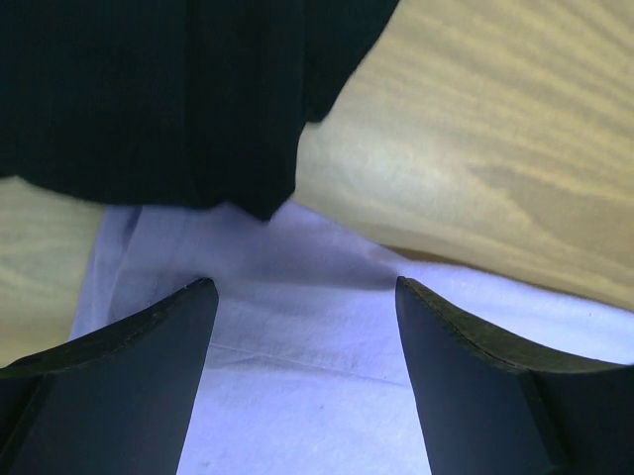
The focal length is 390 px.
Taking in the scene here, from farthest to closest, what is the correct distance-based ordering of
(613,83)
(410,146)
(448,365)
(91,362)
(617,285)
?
(617,285)
(613,83)
(410,146)
(448,365)
(91,362)

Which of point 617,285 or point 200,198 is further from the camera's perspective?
point 617,285

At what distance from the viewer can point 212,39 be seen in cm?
8.4

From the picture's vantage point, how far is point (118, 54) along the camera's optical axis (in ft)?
0.257

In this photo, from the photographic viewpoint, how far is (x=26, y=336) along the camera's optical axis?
0.137 meters

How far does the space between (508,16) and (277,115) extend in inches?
4.88

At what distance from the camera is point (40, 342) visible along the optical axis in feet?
0.455

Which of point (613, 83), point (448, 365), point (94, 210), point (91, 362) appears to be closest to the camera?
point (91, 362)

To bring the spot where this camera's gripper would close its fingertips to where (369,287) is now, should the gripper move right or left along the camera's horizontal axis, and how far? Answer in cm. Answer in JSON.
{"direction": "right", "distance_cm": 2.7}

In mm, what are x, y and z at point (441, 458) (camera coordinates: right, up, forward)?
(32, -57, 101)

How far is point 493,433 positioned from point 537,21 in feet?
0.550

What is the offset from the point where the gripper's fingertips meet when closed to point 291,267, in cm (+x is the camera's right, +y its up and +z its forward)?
(-0.6, 0.6, 0.8)

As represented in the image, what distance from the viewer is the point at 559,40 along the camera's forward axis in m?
0.167

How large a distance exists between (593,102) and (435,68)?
0.091 meters

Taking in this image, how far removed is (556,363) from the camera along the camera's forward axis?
67 millimetres

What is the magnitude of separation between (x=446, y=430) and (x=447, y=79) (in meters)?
0.130

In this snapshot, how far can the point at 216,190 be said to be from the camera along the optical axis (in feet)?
0.328

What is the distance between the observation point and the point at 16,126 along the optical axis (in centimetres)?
8.3

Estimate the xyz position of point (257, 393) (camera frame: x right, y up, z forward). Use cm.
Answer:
(-2.8, -6.8, 17.5)

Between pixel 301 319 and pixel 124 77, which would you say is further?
pixel 301 319

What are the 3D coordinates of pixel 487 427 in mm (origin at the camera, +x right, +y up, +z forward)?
(32, -35, 72)

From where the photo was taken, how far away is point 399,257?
173 millimetres

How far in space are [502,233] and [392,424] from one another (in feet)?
0.380

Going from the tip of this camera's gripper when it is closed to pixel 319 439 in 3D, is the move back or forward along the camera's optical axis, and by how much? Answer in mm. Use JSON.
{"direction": "forward", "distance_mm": 46}

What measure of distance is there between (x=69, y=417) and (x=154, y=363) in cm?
3.2

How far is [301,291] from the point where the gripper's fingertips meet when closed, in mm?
15

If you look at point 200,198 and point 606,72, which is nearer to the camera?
point 200,198
